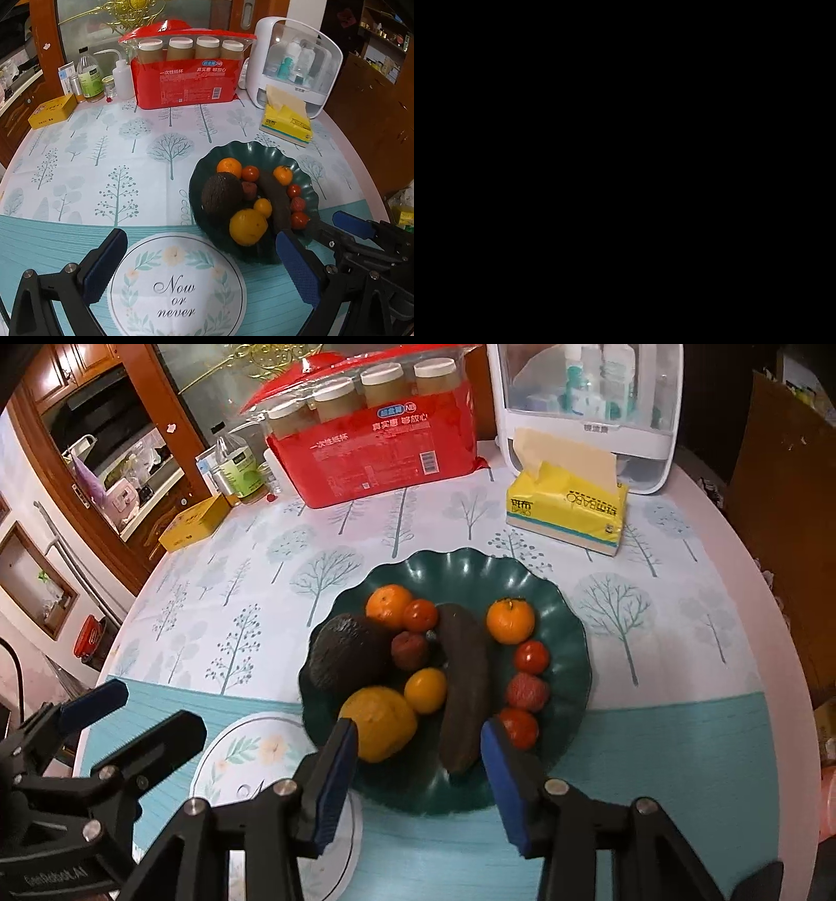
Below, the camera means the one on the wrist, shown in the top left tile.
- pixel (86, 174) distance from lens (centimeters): 30.4
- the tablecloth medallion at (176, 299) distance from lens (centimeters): 19.3
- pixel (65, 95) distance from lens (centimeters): 43.3
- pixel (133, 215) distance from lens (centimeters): 26.5
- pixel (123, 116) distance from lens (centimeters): 42.7
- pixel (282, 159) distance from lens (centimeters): 34.9
